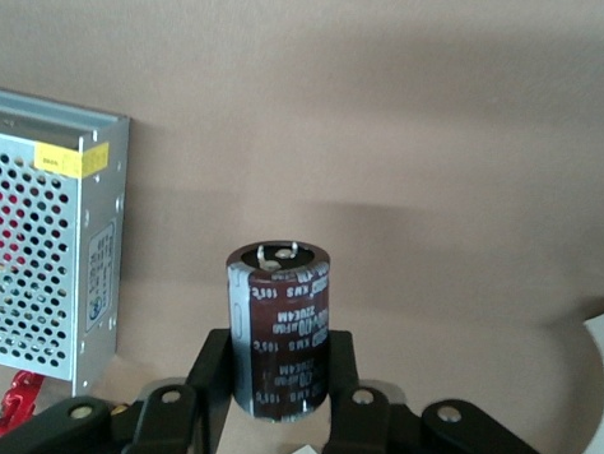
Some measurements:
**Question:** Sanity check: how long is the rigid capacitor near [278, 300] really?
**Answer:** It comes to about 5.2 centimeters.

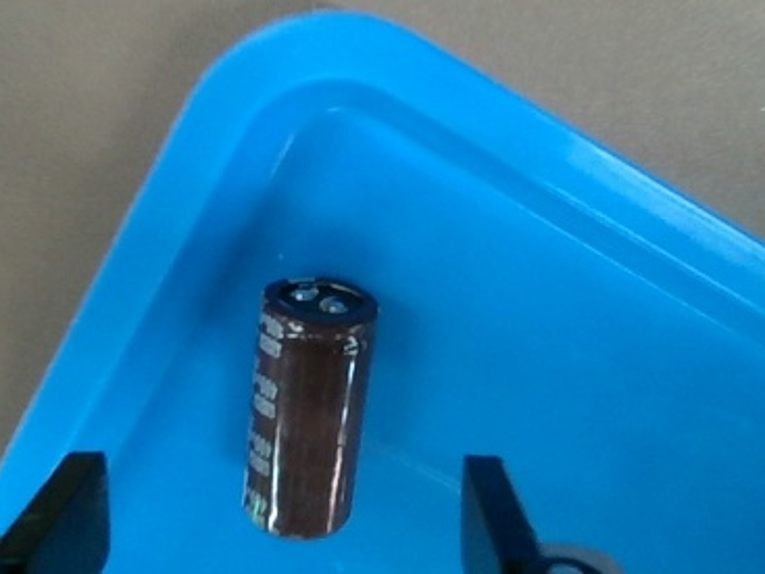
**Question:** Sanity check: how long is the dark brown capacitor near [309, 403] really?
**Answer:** It comes to about 6.7 centimeters.

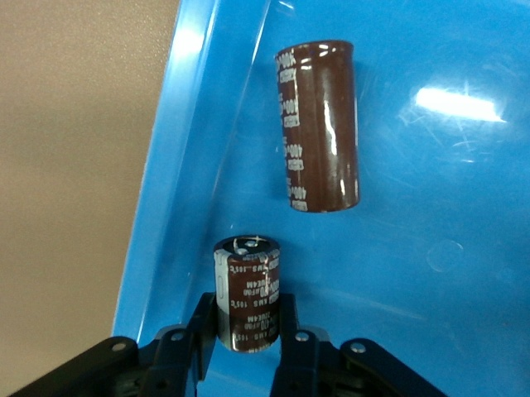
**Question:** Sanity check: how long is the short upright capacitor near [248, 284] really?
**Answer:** It comes to about 5.2 centimeters.

